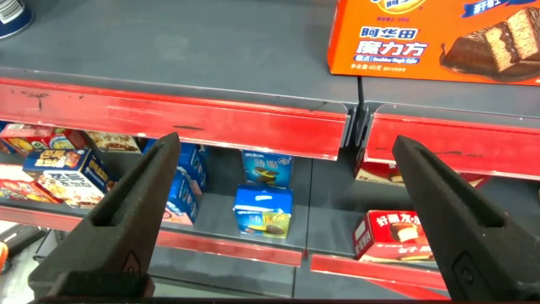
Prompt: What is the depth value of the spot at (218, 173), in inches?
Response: 26.0

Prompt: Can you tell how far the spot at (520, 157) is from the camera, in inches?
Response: 8.7

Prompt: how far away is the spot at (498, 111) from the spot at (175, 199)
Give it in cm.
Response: 46.1

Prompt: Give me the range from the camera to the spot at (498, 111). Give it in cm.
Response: 21.2

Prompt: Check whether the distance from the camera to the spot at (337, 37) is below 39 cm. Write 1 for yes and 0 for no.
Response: 1

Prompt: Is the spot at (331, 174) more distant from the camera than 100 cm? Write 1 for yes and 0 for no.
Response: 0

